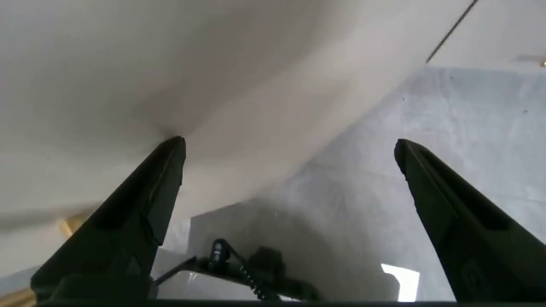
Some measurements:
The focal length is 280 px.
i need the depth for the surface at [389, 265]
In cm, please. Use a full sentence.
The surface at [389, 265] is at a depth of 61.6 centimeters.

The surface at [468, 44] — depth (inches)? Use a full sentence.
The range from the camera to the surface at [468, 44] is 17.6 inches.

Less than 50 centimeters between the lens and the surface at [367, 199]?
No.

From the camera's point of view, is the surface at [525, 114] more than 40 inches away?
No.

